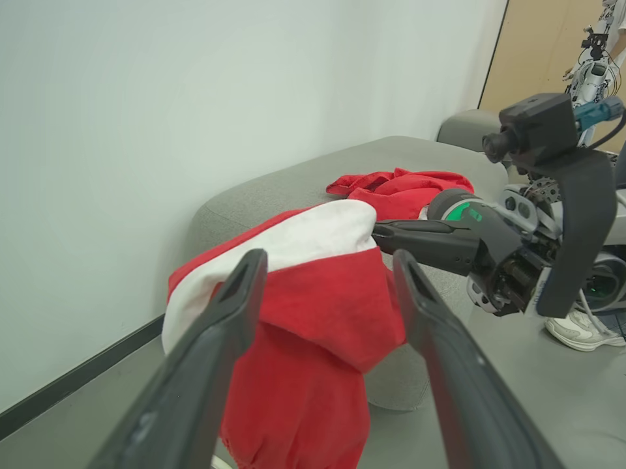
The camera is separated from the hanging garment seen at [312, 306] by 0.135 m.
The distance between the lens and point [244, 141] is 0.756 m.
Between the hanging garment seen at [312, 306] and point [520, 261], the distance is 0.132 m.
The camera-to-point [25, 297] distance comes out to 0.487 m.
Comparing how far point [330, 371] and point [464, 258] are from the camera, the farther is point [464, 258].
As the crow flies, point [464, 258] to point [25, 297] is 0.625 m.
